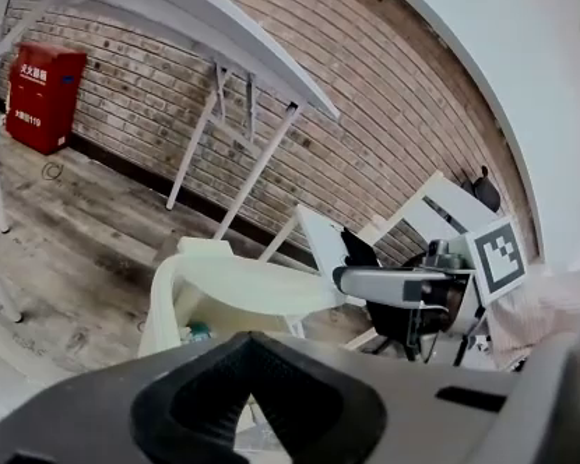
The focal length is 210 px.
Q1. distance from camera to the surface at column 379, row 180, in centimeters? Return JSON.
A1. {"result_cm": 110.8}

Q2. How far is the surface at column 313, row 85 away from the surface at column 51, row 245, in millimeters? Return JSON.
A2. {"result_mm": 914}

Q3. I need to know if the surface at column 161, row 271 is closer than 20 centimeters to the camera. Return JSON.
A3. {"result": false}

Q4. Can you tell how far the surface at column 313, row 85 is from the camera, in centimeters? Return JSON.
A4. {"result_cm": 38.2}

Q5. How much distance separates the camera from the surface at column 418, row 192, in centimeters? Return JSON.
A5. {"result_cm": 83.5}

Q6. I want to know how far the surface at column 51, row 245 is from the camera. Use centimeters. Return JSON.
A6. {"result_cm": 42.5}

